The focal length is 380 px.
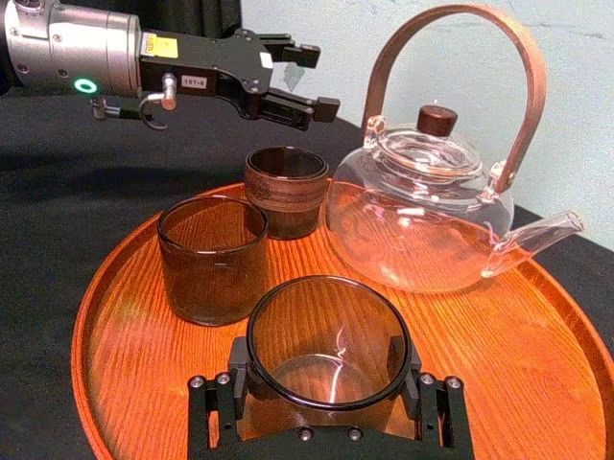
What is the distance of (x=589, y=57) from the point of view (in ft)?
1.19

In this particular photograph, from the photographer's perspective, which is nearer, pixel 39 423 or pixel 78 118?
pixel 39 423

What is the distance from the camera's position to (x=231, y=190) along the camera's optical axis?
0.37m

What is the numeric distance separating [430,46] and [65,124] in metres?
0.52

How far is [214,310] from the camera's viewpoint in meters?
0.23

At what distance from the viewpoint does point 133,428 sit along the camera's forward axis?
0.18 metres

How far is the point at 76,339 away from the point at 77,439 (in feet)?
0.17

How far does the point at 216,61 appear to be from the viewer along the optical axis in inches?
11.46

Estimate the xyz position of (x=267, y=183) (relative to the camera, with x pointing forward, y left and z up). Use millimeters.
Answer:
(303, 34, 42)

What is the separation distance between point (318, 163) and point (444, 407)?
237 millimetres

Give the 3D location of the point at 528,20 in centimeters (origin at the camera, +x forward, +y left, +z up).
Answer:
(39.6, -23.2, 22.8)

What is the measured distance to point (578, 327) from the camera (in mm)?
259

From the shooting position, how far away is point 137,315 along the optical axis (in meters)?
0.24

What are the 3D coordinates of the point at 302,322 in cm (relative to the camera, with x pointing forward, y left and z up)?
(19.1, 0.3, -4.4)

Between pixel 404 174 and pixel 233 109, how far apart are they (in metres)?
0.47

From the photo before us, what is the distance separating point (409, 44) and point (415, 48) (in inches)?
0.55

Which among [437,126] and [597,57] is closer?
[437,126]

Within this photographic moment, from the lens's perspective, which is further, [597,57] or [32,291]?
[597,57]

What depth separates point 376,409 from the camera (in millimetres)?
153

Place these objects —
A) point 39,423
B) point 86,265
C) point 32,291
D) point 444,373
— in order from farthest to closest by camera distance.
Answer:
point 86,265 > point 32,291 > point 444,373 > point 39,423

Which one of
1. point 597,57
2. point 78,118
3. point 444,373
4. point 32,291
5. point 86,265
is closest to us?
point 444,373

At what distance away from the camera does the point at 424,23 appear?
0.841 feet

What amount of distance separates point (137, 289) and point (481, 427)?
0.23 m
